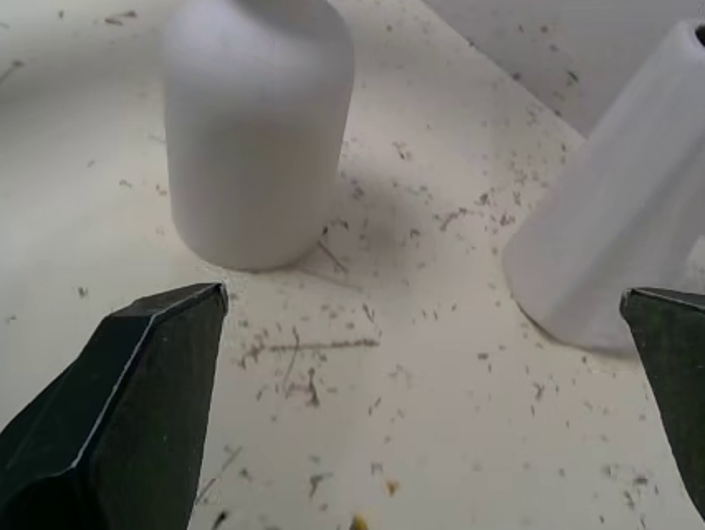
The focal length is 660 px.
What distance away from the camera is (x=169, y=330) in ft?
0.268

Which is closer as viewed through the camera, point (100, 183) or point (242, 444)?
point (242, 444)

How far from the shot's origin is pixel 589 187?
0.868ft

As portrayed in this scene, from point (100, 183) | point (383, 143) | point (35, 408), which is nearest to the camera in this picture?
point (35, 408)

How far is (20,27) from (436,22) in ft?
0.930

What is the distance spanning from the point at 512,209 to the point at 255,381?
18.1cm

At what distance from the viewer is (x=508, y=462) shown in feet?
0.871

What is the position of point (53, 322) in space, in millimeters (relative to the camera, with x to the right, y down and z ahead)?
(-120, 23, 267)

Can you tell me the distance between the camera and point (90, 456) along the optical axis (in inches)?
2.41

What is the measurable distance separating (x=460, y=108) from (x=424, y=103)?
0.025 m

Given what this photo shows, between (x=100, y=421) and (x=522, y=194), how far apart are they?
340mm

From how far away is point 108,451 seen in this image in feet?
0.209

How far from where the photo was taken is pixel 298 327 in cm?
28.8

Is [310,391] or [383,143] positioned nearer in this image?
[310,391]

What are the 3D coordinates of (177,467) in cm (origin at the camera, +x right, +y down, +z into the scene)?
(-2.2, 2.5, 8.3)

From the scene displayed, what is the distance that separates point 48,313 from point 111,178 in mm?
83

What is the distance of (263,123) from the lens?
0.239 meters

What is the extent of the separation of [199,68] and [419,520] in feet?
0.599

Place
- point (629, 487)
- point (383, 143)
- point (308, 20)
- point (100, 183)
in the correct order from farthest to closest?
1. point (383, 143)
2. point (100, 183)
3. point (629, 487)
4. point (308, 20)

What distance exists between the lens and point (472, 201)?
0.364 metres

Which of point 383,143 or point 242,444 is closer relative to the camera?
point 242,444

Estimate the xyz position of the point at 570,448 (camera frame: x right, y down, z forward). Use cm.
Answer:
(9.2, 7.7, 27.6)

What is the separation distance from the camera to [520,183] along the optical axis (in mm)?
382
